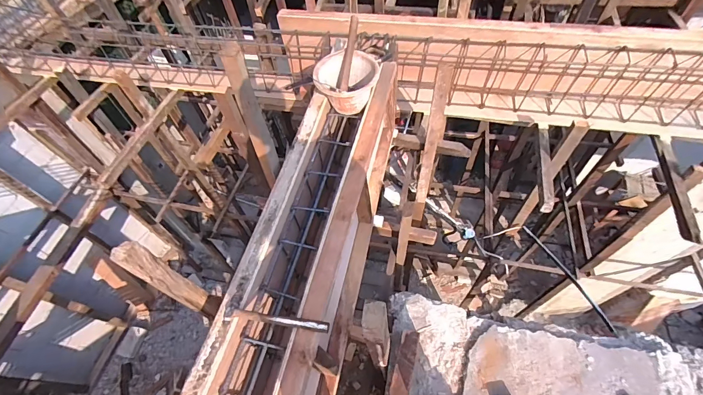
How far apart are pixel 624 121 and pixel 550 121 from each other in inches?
14.21

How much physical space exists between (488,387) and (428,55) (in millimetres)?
1530

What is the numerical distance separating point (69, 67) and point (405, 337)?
263.0 cm

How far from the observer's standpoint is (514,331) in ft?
4.146

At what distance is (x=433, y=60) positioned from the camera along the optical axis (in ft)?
5.871

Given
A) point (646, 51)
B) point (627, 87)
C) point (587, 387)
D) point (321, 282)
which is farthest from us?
point (627, 87)

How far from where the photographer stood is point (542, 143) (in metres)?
1.720

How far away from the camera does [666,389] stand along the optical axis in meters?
1.107

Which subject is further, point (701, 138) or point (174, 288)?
point (701, 138)

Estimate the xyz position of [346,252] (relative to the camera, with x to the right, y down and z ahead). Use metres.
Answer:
(-0.020, 0.223, 1.363)

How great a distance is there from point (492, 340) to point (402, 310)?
0.341 m

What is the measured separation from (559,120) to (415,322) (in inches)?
48.01

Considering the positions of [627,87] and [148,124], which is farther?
[148,124]

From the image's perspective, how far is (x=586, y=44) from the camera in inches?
60.33

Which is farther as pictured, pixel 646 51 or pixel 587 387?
pixel 646 51

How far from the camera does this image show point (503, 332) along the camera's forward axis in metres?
1.269

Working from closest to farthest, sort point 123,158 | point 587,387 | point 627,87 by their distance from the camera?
point 587,387, point 627,87, point 123,158

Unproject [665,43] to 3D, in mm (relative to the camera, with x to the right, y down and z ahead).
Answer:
(1352, -664, 1458)

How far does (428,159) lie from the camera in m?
1.786

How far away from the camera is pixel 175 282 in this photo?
1049mm

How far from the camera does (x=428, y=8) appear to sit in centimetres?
241.6

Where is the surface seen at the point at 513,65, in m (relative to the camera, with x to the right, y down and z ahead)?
(0.821, -0.666, 1.714)

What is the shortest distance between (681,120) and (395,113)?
1.412m
